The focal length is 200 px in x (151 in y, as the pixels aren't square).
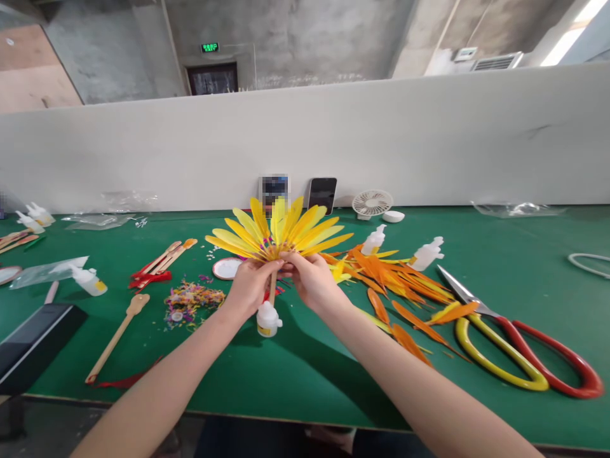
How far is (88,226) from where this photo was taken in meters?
0.50

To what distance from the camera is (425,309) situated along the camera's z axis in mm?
399

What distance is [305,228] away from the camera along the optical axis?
0.29 metres

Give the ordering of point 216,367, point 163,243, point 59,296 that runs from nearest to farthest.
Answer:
1. point 216,367
2. point 59,296
3. point 163,243

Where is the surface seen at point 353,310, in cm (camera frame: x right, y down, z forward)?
(5.2, 12.4, 26.2)

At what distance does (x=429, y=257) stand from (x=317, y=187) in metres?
0.35

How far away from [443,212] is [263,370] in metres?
0.75

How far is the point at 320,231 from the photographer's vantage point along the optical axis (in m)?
0.30

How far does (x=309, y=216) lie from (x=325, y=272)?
3.81 inches

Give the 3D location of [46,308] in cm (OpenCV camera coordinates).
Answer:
(-40.1, 17.1, 21.7)

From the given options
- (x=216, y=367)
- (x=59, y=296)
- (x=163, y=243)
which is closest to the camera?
(x=216, y=367)

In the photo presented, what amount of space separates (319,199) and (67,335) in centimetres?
69.0

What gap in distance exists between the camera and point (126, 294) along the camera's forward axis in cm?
31.0

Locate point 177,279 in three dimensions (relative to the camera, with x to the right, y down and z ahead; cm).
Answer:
(-25.4, 13.8, 36.4)

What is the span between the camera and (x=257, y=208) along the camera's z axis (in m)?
0.27

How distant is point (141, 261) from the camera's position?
39.8 centimetres

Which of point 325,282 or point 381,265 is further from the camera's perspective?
point 381,265

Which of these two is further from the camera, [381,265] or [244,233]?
[381,265]

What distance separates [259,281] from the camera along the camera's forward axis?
0.26 m

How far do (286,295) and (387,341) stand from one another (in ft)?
0.55

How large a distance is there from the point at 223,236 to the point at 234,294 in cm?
10.0

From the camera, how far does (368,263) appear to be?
0.47 meters

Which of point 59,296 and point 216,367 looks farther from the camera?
point 59,296
